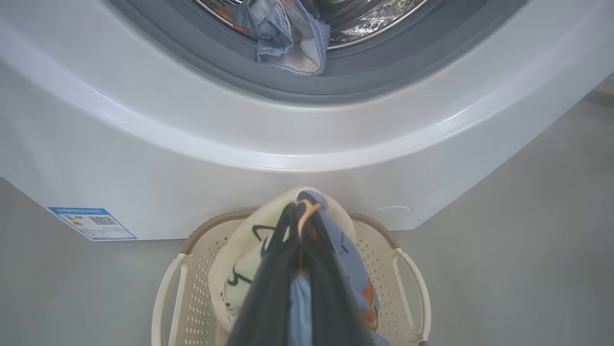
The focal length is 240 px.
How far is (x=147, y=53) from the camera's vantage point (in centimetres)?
15.4

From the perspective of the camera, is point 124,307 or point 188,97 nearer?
point 188,97

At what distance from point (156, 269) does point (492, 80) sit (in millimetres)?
488

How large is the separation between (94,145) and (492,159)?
416 mm

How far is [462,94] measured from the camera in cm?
21.3

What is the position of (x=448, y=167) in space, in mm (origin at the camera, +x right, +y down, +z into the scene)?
(174, 1, 286)

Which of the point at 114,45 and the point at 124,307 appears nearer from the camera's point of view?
the point at 114,45

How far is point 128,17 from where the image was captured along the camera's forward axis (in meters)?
0.135

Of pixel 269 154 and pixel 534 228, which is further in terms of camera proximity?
pixel 534 228

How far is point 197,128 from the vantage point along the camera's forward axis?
0.210 metres

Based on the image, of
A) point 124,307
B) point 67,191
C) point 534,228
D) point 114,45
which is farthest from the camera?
point 534,228

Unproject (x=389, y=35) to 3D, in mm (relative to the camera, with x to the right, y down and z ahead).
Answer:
(66, -105, 185)

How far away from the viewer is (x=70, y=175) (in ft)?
0.720

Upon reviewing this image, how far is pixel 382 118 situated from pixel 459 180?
0.173 m

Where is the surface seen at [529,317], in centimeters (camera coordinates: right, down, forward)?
(40.9, 27.6, 40.6)

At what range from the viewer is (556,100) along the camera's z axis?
0.690 feet

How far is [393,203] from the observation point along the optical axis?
0.348 metres

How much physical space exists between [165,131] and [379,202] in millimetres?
281

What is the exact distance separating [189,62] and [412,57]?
16.6cm

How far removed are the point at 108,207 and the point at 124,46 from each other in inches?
8.56

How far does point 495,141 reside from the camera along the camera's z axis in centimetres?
25.2

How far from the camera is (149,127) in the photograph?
195mm

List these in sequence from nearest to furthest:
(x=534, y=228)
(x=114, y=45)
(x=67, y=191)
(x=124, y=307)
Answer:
(x=114, y=45) < (x=67, y=191) < (x=124, y=307) < (x=534, y=228)
